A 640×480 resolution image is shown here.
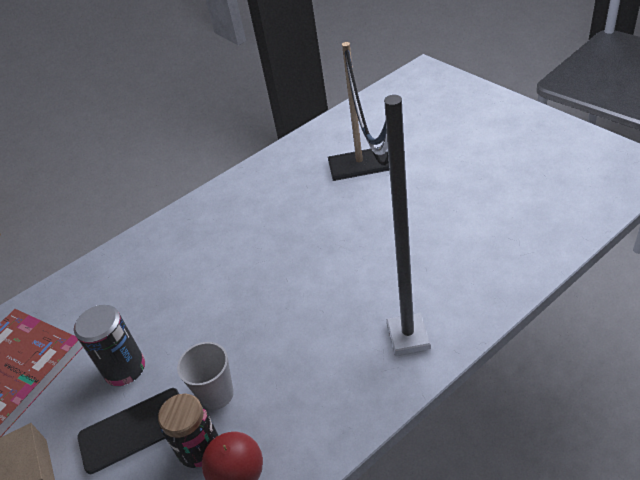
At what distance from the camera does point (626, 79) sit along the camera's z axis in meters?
1.862

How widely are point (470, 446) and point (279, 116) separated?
3.994 feet

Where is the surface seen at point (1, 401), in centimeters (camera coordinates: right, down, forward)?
(-47.6, 24.2, 96.0)

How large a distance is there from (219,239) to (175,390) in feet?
1.057

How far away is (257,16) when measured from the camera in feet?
6.374

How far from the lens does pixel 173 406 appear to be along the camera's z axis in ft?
2.697

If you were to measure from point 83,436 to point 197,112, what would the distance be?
7.181 ft

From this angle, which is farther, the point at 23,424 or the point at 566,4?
the point at 566,4

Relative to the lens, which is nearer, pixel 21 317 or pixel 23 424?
pixel 23 424

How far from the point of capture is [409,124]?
4.426ft

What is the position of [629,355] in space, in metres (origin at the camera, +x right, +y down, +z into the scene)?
(0.841, 0.314, 1.745)

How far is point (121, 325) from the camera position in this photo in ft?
3.013

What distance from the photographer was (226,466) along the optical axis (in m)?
0.786

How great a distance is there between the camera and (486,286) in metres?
1.016

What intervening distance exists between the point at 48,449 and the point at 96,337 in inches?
7.12

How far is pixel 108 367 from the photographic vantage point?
3.067 ft

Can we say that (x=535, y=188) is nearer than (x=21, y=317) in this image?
No
